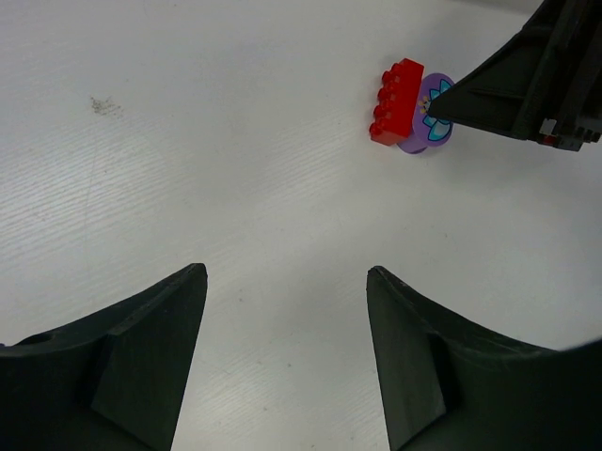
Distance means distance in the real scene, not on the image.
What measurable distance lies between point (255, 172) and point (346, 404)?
211 mm

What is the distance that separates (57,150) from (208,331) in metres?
0.171

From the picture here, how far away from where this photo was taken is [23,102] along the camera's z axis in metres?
0.253

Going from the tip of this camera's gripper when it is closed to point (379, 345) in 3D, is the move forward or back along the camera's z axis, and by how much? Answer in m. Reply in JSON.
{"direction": "back", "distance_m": 0.025}

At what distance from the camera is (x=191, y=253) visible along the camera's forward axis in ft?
0.924

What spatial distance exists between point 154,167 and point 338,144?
14.9cm

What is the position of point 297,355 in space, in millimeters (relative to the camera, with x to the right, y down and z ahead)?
(0, 103, 303)

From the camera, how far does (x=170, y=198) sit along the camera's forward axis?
27.8 cm

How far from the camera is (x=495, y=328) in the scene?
0.354 metres

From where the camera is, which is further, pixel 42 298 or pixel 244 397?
pixel 244 397

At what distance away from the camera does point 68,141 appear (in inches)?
10.24

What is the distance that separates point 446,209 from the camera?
33.9cm

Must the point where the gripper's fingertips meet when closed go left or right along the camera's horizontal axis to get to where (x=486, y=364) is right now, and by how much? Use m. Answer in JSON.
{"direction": "right", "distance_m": 0.034}

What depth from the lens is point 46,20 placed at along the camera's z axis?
10.09 inches

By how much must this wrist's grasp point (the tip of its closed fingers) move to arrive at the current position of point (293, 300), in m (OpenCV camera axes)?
(0.003, 0.040, 0.153)

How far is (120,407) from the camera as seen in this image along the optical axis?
8.0 centimetres

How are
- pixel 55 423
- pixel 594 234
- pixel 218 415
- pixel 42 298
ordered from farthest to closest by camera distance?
pixel 594 234, pixel 218 415, pixel 42 298, pixel 55 423

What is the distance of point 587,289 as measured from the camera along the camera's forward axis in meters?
0.385

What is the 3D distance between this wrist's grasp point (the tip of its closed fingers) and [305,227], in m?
0.157

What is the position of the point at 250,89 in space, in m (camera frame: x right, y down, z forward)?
(-0.037, -0.113, 0.293)

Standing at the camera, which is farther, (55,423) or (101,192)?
(101,192)

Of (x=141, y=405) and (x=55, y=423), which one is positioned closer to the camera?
(x=55, y=423)

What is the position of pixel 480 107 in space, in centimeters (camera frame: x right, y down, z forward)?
(12.6, -8.5, 25.1)

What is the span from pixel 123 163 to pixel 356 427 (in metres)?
0.289

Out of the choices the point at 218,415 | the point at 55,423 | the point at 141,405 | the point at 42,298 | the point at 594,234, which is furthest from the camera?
the point at 594,234

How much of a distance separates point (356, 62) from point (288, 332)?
23.7 centimetres

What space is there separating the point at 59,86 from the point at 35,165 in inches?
2.32
